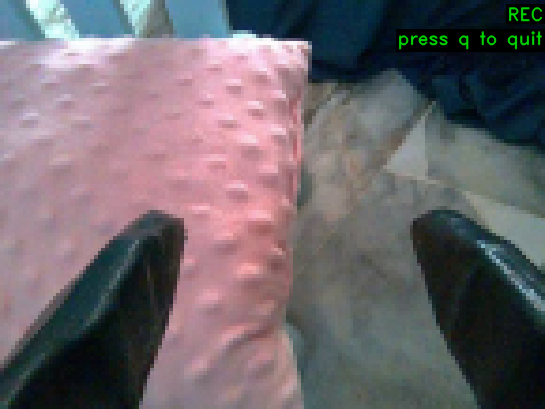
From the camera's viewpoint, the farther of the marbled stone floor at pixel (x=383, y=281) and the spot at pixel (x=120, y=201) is the marbled stone floor at pixel (x=383, y=281).
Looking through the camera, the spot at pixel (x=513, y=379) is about 0.063 meters away.
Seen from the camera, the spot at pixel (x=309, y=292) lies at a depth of 0.486 meters.
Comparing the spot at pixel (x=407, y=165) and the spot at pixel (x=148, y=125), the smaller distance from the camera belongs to the spot at pixel (x=148, y=125).
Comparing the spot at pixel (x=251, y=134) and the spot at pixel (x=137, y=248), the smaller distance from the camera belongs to the spot at pixel (x=137, y=248).
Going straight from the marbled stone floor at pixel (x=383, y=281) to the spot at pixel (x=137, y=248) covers 0.455 meters.
